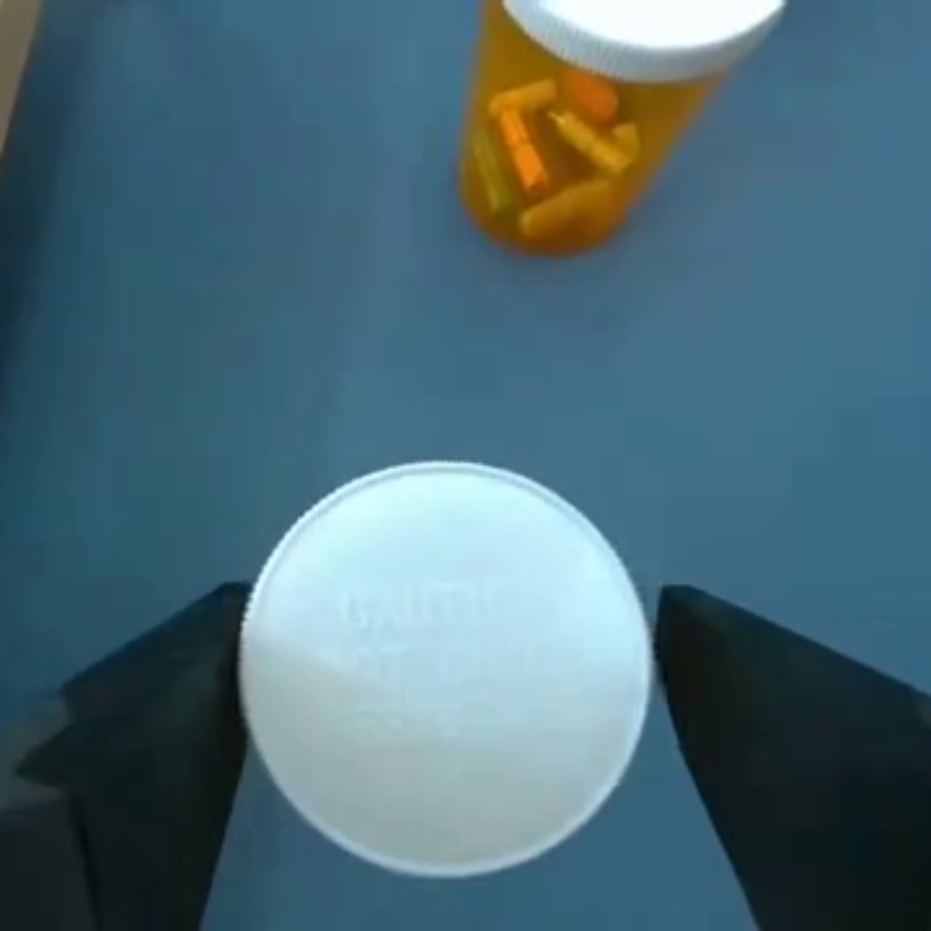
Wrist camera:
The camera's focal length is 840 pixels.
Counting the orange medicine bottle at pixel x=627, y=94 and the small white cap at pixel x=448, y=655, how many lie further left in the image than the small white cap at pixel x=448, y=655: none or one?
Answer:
None.
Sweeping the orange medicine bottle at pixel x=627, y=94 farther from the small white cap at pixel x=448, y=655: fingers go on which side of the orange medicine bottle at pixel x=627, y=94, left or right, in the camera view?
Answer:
Left.
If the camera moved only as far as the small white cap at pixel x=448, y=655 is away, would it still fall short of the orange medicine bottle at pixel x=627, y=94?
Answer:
Yes.
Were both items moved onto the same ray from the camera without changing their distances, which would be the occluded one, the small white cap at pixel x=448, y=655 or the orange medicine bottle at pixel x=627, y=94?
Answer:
The orange medicine bottle.
